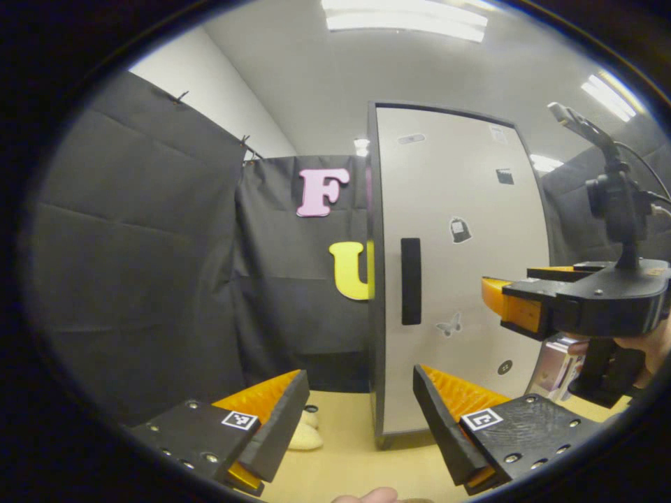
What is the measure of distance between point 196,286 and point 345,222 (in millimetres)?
878

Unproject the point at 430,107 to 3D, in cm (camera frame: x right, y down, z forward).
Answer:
(24.1, -45.0, 44.6)

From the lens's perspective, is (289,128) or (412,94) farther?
(289,128)

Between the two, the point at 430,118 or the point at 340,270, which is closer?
the point at 430,118

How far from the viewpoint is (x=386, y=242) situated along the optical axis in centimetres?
43.6

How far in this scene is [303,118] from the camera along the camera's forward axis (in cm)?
228.7

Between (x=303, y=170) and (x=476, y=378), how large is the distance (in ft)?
4.83

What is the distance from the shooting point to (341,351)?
1015mm

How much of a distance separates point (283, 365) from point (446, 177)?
1.17 metres

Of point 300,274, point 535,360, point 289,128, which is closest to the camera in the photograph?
point 535,360

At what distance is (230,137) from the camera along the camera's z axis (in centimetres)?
113.3

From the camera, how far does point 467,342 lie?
1.289 ft

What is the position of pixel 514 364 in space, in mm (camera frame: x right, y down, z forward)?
(440, 329, 358)

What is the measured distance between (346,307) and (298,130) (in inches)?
104.72

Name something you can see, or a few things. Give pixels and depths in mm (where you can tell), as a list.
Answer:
- table (349, 468)
- cabinet (461, 279): 408 mm

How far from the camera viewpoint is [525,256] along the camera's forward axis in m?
0.38

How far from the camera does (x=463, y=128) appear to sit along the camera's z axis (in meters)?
0.43

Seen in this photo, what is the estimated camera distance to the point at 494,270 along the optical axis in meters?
0.40
